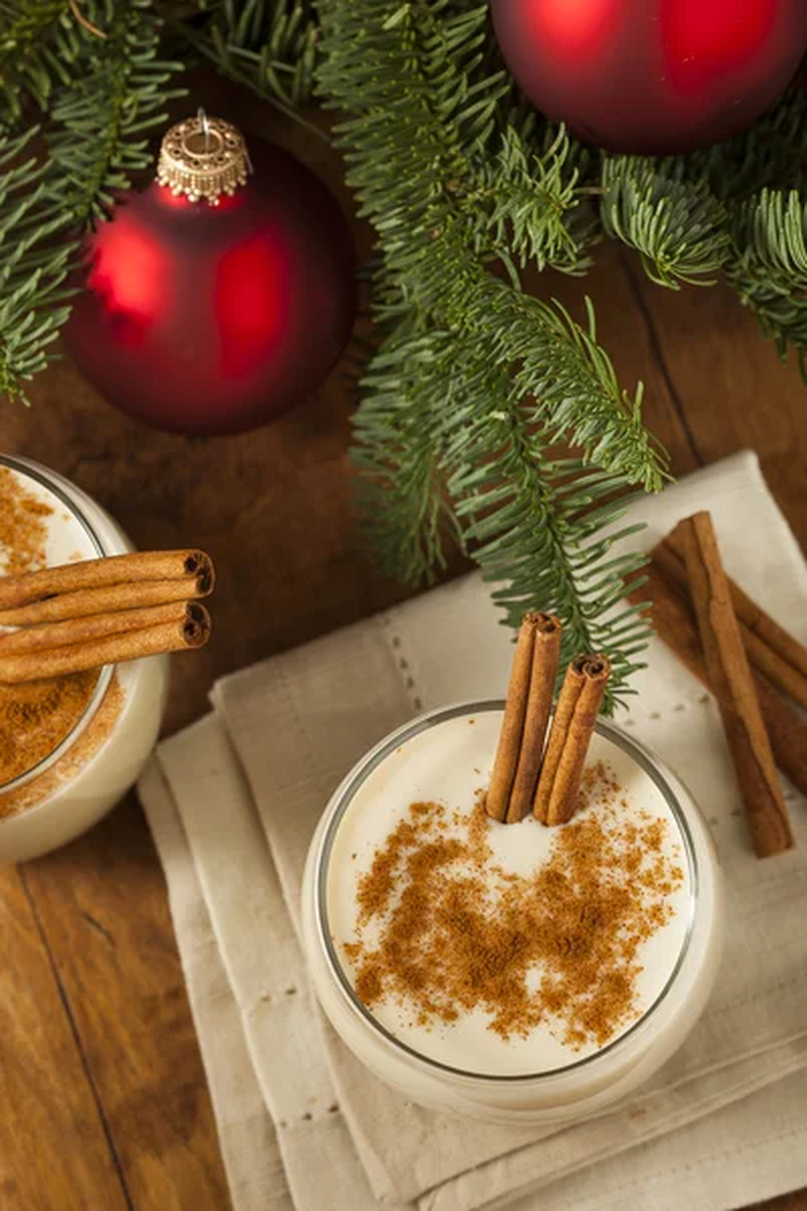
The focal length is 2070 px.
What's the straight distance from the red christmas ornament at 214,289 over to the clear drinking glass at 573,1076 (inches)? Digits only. 8.1
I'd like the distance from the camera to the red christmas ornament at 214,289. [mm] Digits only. 504
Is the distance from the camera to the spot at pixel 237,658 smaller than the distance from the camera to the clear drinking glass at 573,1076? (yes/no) No.
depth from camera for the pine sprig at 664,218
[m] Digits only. 0.455
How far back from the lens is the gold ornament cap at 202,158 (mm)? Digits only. 496
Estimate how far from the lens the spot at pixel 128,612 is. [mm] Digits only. 471
